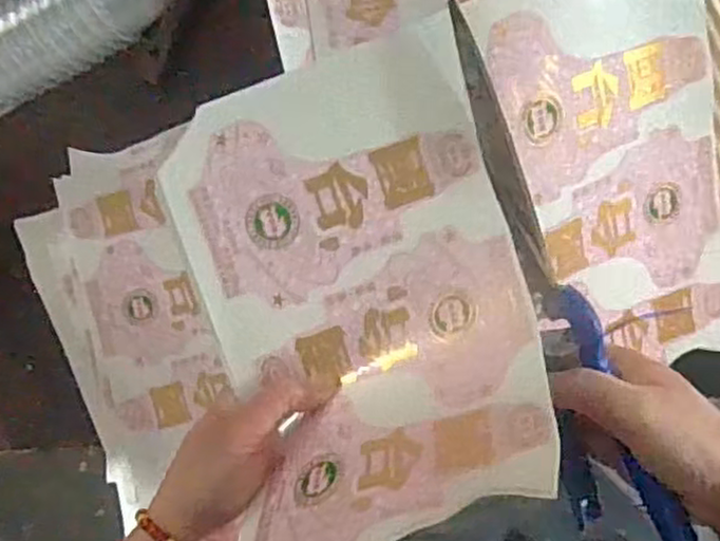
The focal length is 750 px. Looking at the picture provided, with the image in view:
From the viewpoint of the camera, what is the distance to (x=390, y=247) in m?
0.397

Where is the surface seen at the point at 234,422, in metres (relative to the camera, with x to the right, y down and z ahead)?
(-0.063, 0.077, 0.373)

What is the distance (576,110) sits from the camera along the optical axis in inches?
16.10

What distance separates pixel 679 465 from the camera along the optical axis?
1.138 ft

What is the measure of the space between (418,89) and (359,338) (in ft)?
0.434

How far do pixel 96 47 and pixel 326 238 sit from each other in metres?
0.274

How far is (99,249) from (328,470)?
12.41 inches

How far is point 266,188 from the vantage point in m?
0.399

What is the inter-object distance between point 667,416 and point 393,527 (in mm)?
142

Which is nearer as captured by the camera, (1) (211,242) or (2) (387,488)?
(2) (387,488)

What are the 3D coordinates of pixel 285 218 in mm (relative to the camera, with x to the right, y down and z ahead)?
(-40, -27, 400)

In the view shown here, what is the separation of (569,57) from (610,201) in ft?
0.287

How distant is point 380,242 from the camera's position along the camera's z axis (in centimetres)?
39.8

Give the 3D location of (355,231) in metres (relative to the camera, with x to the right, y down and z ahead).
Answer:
(-0.002, -0.020, 0.398)

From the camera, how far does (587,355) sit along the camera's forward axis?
37.1cm

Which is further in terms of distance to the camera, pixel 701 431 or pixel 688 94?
pixel 688 94

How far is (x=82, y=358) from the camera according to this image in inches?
22.61

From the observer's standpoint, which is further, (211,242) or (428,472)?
(211,242)

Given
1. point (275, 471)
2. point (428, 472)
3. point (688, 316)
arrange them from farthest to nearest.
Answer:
1. point (688, 316)
2. point (275, 471)
3. point (428, 472)

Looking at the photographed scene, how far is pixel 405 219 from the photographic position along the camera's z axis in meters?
0.396

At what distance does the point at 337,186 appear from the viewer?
0.397 meters

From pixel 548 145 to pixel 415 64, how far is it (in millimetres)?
84

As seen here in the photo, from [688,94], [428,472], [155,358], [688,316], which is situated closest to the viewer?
[428,472]
